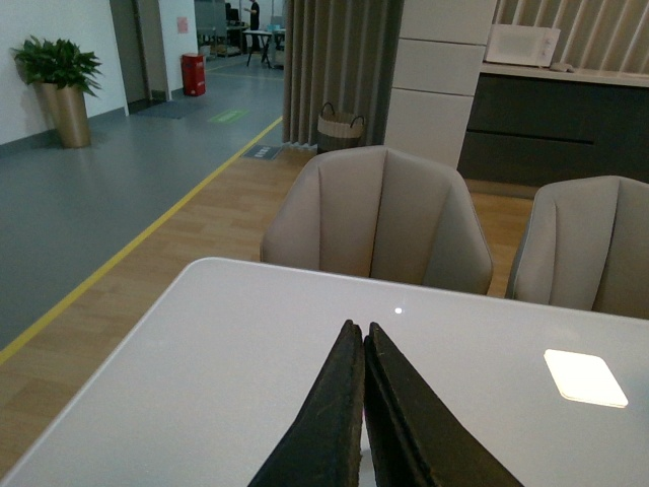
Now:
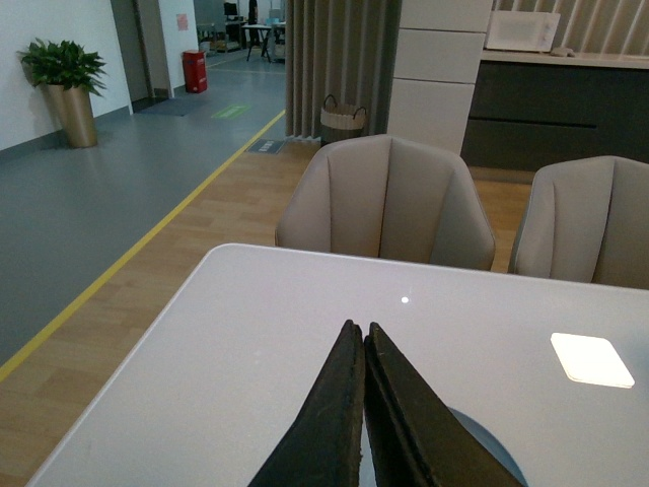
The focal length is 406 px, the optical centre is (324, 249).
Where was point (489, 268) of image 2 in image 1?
[486, 291]
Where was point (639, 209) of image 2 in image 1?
[644, 232]
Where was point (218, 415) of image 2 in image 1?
[183, 453]
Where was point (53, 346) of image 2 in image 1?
[29, 354]
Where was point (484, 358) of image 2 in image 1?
[479, 392]
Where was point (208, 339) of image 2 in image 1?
[180, 363]
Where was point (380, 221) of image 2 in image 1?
[373, 237]
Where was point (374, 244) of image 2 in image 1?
[366, 259]
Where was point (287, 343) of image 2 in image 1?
[266, 370]
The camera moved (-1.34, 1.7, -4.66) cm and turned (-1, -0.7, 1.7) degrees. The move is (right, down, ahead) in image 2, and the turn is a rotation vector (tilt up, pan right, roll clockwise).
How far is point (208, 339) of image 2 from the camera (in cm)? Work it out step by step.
In image 1: (180, 363)
Lens distortion: small
Without the rotation = (180, 363) rotated by (1, 0.7, -1.7) degrees = (190, 359)
Parallax in y = 359 − 339 = 20 px
Pixels from centre = 359 − 249 = 110 px
Depth = (focal length × move down − pixels from centre × move ahead) / parallax = (406 × 1.7 − 110 × (-4.66)) / 20 = (690.2 − (-512.6)) / 20 = 1202.8 / 20 = 60.1 cm
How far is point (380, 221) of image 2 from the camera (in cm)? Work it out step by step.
In image 1: (373, 237)
Lens distortion: small
Without the rotation = (373, 237) rotated by (1, 0.7, -1.7) degrees = (378, 228)
Parallax in y = 228 − 221 = 7 px, too small to triangulate
Depth by eye ≈ 88.1 cm
